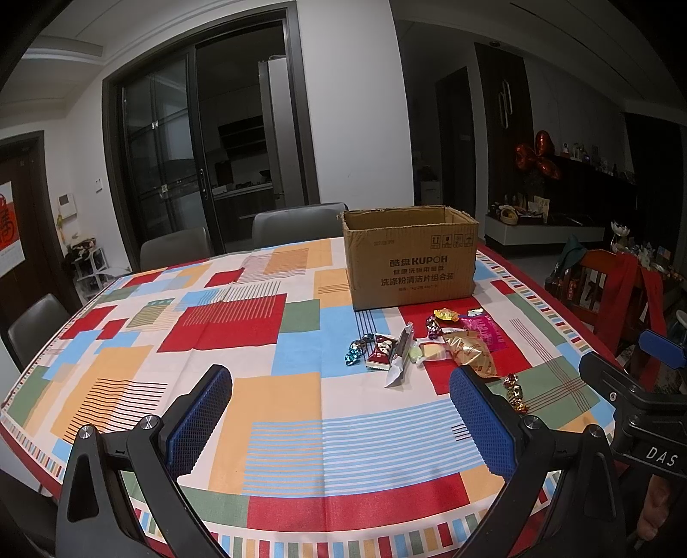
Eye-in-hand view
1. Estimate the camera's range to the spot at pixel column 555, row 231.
About 203.7 cm from the camera.
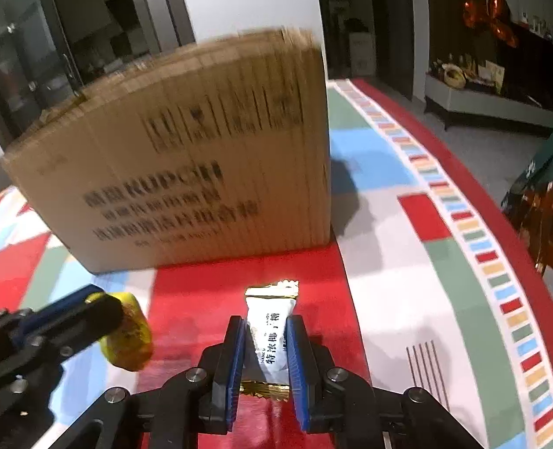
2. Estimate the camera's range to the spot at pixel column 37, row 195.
About 14.4 cm from the camera.
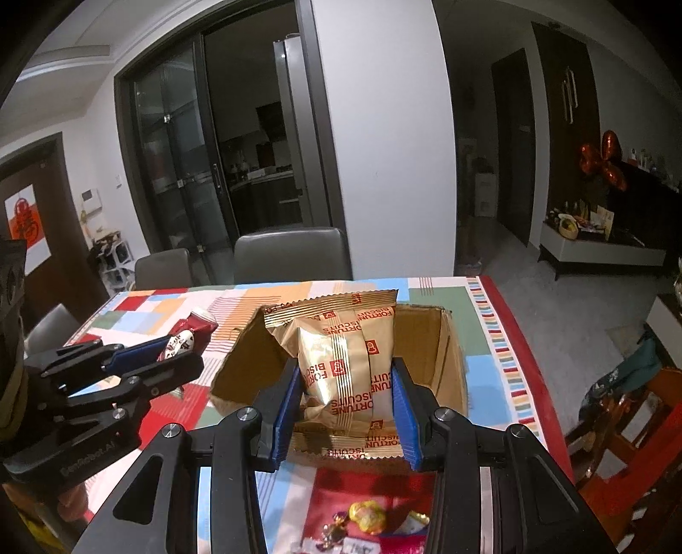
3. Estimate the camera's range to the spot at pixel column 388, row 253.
About 141.7 cm from the camera.
